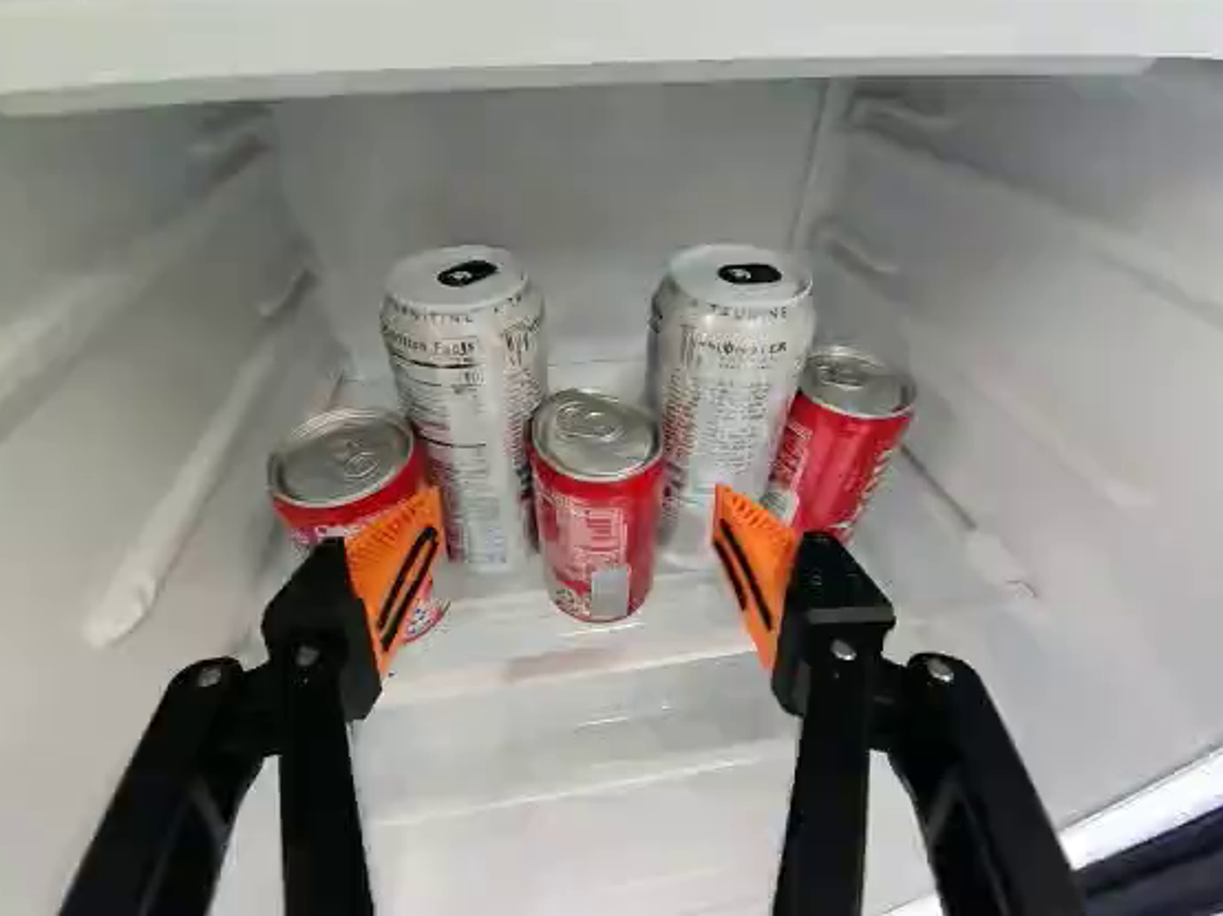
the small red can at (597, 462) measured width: 4.9 cm
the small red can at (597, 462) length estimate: 10.6 cm
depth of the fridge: 21.5 cm
